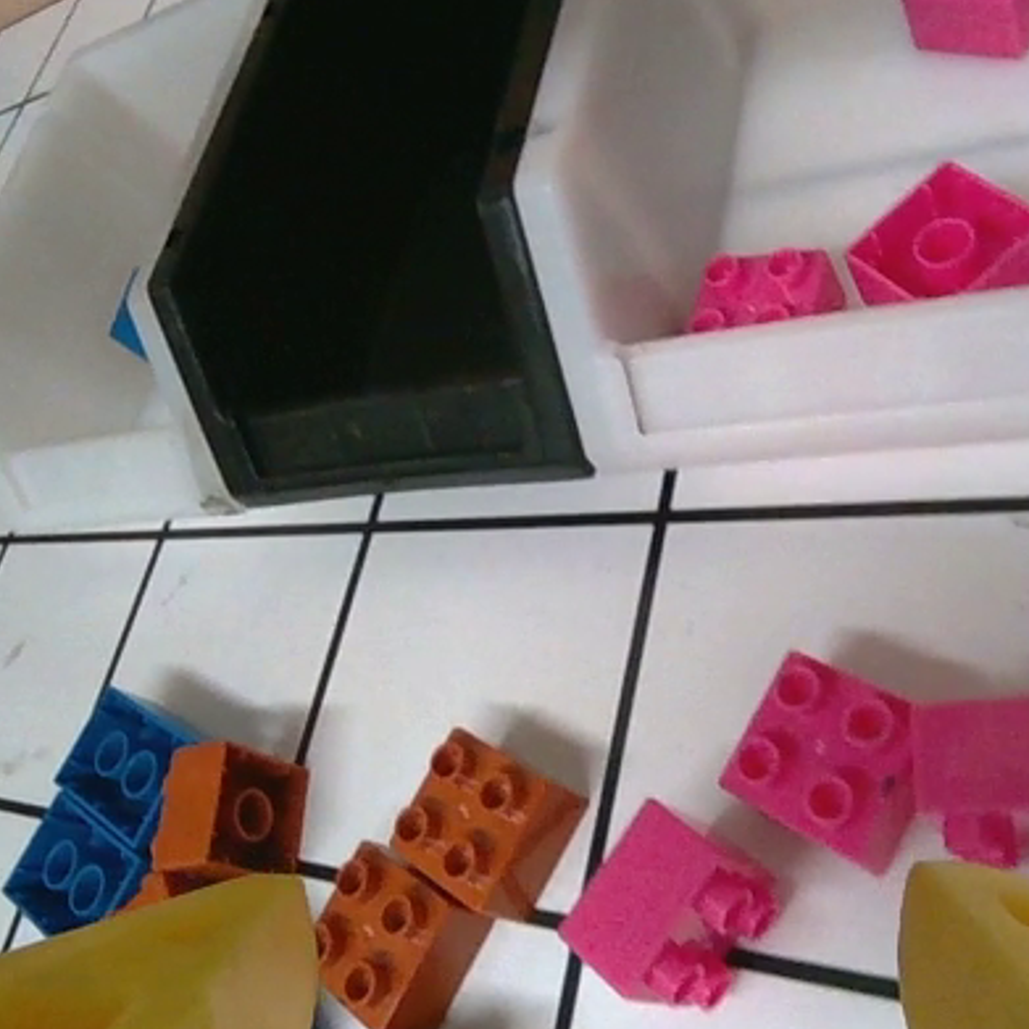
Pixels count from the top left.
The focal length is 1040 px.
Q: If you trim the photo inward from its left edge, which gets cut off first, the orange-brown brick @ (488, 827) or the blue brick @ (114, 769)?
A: The blue brick.
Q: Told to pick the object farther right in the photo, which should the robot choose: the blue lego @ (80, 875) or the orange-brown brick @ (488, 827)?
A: The orange-brown brick.
